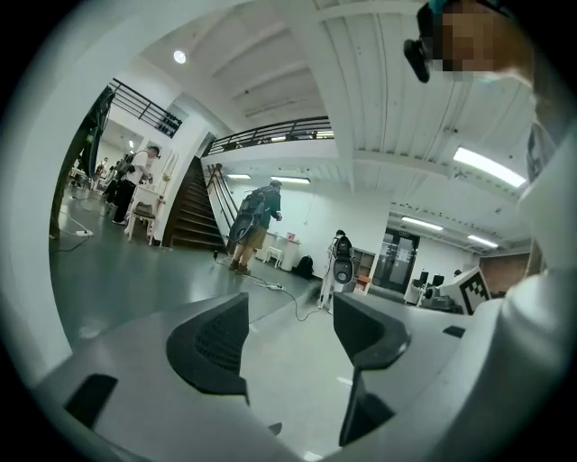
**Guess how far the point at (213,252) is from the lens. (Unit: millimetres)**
2494mm

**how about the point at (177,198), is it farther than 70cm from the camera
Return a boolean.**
True

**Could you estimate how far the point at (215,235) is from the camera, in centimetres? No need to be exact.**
282cm

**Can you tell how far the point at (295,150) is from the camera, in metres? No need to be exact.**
2.61m

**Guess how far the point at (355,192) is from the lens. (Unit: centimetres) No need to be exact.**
318cm

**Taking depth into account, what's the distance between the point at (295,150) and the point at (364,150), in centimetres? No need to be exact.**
137cm

